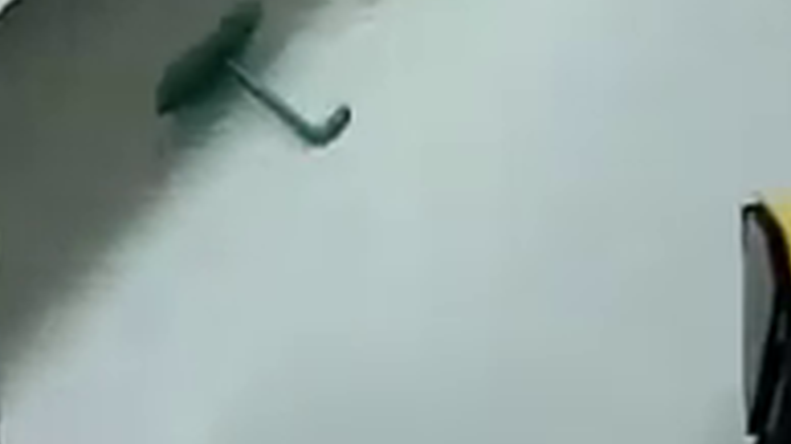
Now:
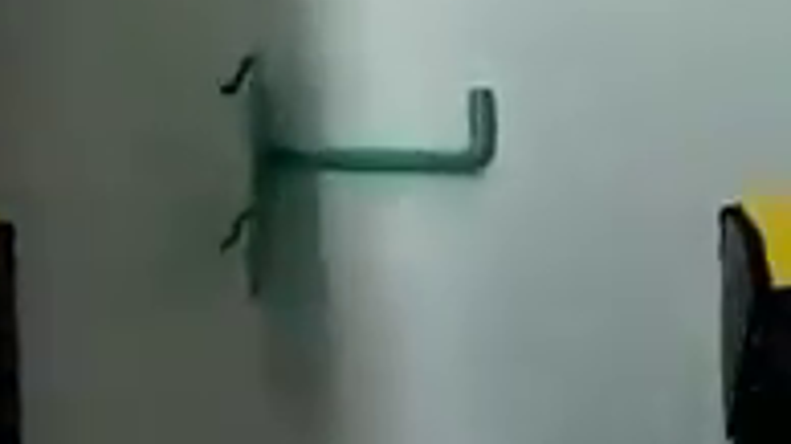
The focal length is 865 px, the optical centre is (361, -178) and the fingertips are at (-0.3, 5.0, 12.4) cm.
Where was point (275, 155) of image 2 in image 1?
[227, 65]
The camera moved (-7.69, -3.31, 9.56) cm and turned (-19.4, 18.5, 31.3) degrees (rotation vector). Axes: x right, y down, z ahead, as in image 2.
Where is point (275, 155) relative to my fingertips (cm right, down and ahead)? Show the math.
Match in image 1: (227, 65)
Lens distortion: significant, but it mostly cancels in the depth
Corrected for the turn = (227, 65) rotated by (19.4, -18.5, -31.3) degrees = (20, -102)
Disparity in y = -102 − 155 = -257 px
Pixels from centre = -102 − (-178) = 76 px
Depth = (focal length × move down − pixels from centre × move ahead) / disparity = (865 × (-3.31) − 76 × 9.56) / (-257) = (-2863.15 − 726.56) / (-257) = -3589.71 / (-257) = 14.0 cm
Right of the camera ≈ -1.5 cm
Down from the camera ≈ 5.7 cm
Offset = (right, down, depth) − fingertips = (-1.5, 5.7, 14.0) − (-0.3, 5.0, 12.4) = (-1.2, 0.7, 1.6) cm
Between the fingers? no
